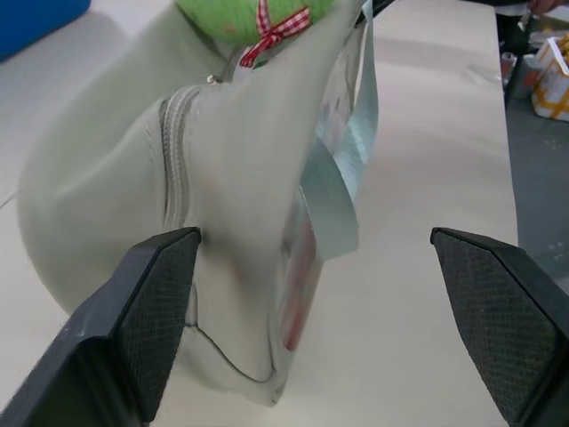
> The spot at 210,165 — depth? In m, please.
0.101
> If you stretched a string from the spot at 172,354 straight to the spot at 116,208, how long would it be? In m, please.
0.038
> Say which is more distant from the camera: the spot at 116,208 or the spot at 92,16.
spot at 92,16
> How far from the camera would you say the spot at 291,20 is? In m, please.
0.130
